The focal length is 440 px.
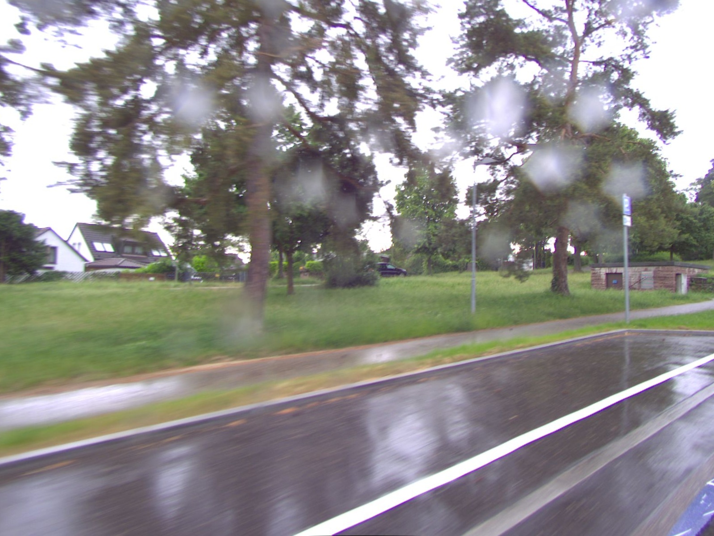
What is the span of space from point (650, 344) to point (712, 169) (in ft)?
302

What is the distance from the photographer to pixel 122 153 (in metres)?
8.35

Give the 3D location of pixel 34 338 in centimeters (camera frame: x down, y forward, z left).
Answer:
(126, 840, 601)

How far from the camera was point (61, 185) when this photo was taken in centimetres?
939

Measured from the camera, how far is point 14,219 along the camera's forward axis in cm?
3090

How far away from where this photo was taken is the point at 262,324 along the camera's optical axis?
10.0 meters

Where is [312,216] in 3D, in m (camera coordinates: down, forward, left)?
(-2.11, 19.01, 1.90)

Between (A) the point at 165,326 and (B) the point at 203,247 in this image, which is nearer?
(A) the point at 165,326

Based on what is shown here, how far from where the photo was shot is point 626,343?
8.46 meters

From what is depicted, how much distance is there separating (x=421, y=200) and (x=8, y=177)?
2628 cm

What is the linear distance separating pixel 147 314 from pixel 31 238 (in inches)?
928

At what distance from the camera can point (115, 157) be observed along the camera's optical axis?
8236 millimetres

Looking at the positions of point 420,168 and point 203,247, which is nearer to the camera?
point 420,168

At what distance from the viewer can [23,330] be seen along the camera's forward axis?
33.3 feet

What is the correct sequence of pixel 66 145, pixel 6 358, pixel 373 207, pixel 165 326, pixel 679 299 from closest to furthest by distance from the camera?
pixel 6 358
pixel 66 145
pixel 165 326
pixel 373 207
pixel 679 299

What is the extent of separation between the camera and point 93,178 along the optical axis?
31.4 feet

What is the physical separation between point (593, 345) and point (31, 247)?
1431 inches

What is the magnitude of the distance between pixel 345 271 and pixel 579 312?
1438 centimetres

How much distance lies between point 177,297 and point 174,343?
1202 cm

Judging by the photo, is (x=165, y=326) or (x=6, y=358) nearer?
(x=6, y=358)

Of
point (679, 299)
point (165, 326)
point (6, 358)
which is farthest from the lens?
point (679, 299)

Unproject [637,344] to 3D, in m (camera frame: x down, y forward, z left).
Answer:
(1.39, 8.36, -5.35)

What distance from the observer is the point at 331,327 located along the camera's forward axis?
31.8ft
